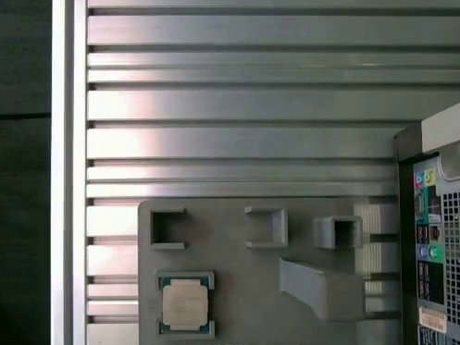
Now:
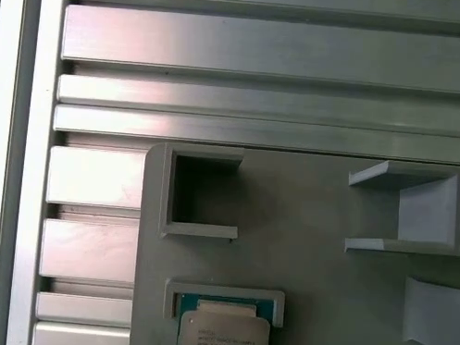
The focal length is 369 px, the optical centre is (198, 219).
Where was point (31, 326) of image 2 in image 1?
[85, 303]
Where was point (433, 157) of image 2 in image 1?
[290, 194]
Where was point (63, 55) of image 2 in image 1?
[88, 157]
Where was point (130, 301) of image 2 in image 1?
[136, 285]
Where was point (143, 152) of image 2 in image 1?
[136, 204]
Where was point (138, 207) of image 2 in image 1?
[136, 235]
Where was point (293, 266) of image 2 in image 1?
[219, 258]
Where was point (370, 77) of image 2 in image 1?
[253, 154]
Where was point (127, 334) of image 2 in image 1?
[136, 302]
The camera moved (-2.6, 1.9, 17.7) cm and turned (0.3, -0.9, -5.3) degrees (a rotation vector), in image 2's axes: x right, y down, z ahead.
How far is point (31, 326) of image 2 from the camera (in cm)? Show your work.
Match in image 1: (85, 303)
Lens distortion: small
Corrected for the turn = (85, 303) rotated by (-0.3, 0.9, 5.3) degrees = (84, 294)
Shift in x = 84 - 31 = 53 px
Pixels from centre = 84 - 198 = -114 px
Depth = (focal length * move right - pixels from centre * move ahead) / shift = (369 * (-2.6) - (-114) * 17.7) / 53 = (-959.4 - (-2017.8)) / 53 = 1058.4 / 53 = 20.0 cm
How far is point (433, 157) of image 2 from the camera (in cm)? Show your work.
Match in image 1: (290, 194)
Lens distortion: small
Corrected for the turn = (290, 194) rotated by (-0.3, 0.9, 5.3) degrees = (298, 205)
Shift in x = 298 - 433 = -135 px
Pixels from centre = 298 - 198 = 100 px
Depth = (focal length * move right - pixels from centre * move ahead) / shift = (369 * (-2.6) - 100 * 17.7) / (-135) = (-959.4 - 1770) / (-135) = -2729.4 / (-135) = 20.2 cm
